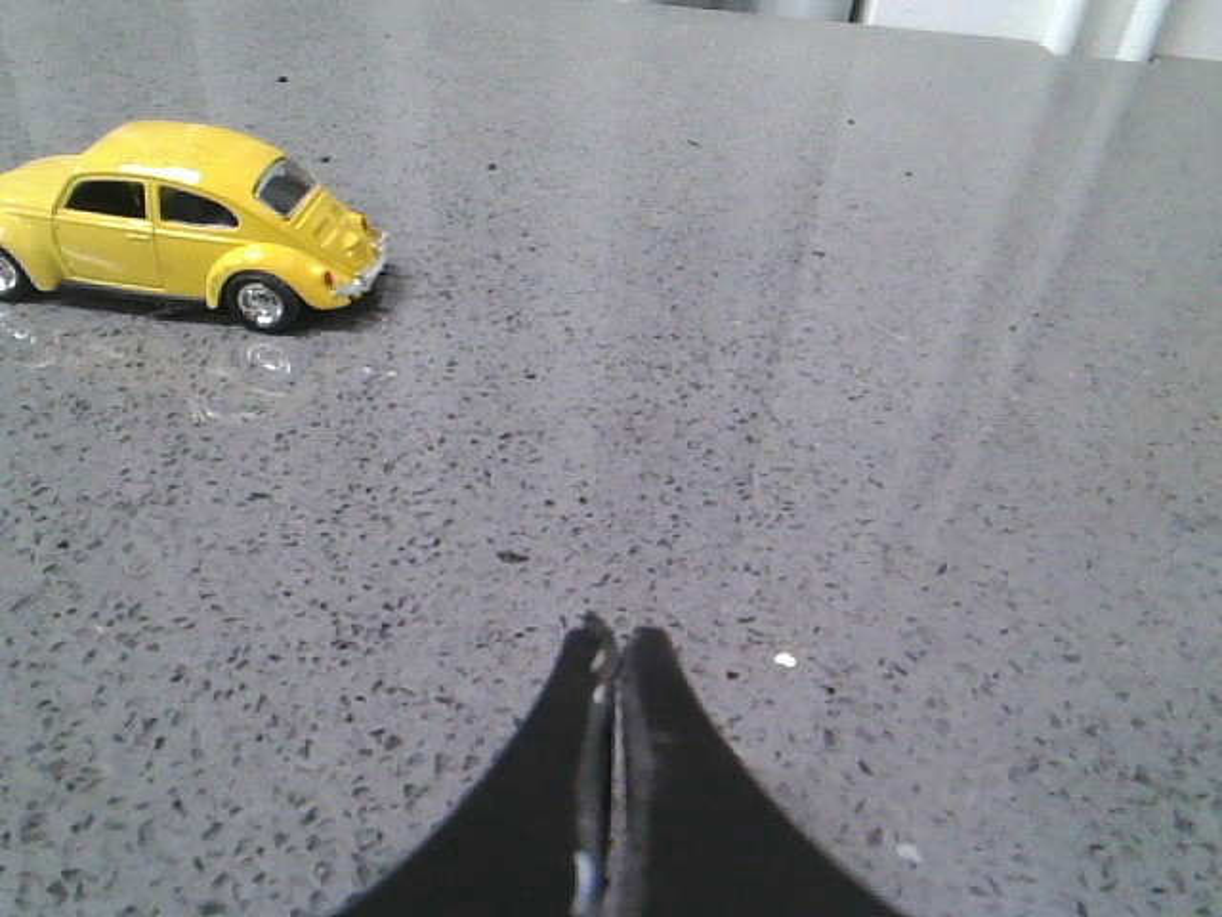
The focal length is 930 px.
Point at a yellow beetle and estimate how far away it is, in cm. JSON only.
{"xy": [197, 211], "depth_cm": 23.2}
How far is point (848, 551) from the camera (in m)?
0.199
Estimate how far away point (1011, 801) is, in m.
0.154
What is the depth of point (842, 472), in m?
0.221
